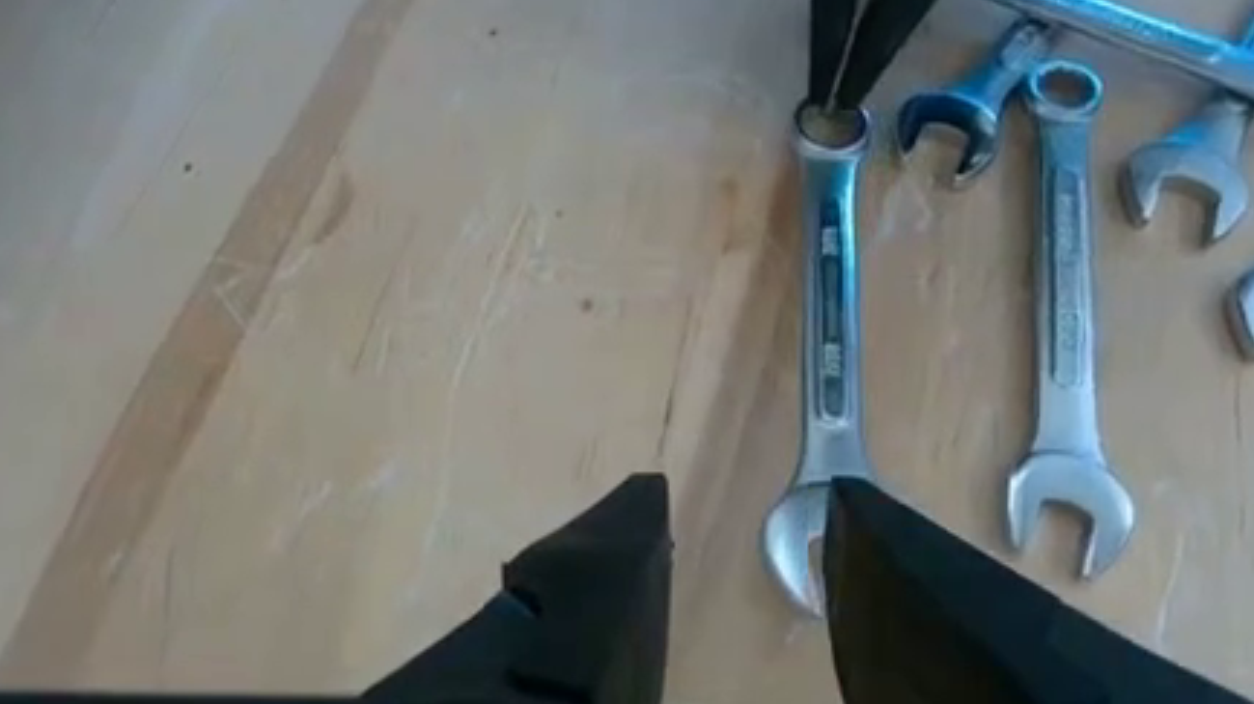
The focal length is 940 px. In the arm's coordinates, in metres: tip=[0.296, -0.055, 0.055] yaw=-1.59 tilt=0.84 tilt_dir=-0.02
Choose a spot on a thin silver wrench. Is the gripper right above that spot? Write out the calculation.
Thin silver wrench: pixel (960, 105)
Going straight down, the gripper lands at: (692, 634)
Error right in the picture ≈ 0.061 m
Error up in the picture ≈ 0.110 m
Picture right, in the arm's axes = (cos(yaw), sin(yaw)) = (cos(-1.59), sin(-1.59)) = (-0.019, -1.000)
Picture up, in the arm's axes = (-sin(yaw), cos(yaw)) = (1.000, -0.019)
Move = error right × picture right + error up × picture up = 0.061 × (-0.019, -1.000) + 0.110 × (1.000, -0.019) = (0.109, -0.063) m
New position = tip + move = (0.296, -0.055) + (0.109, -0.063) = (0.405, -0.118) m
Distance to move = √(0.109² + (-0.063)²) = 0.126 m
Lined up (within 0.02 m)? 0.126 ≥ 0.02, so no
